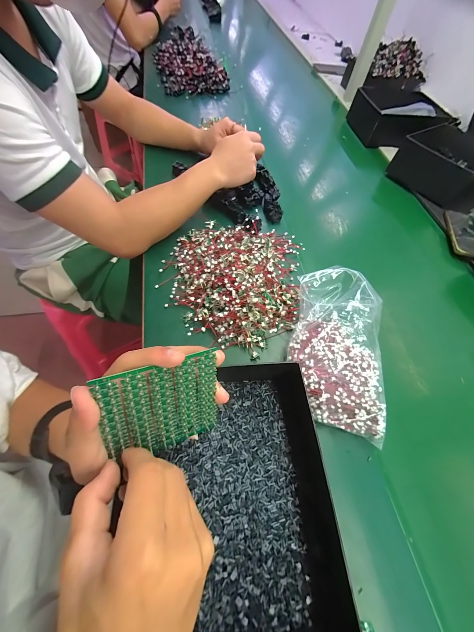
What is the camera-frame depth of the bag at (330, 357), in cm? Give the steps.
Opposite edges: (332, 267), (338, 428)
True size parallel to the image plane ~ 22.8 cm
Size in pixels = sqrt((338 - 332)**2 + (428 - 267)**2) = 161 px
Focal length ~ 250 px
Depth = focal length * true size / size in pixels = 250 * 22.8 / 161 = 35.4 cm
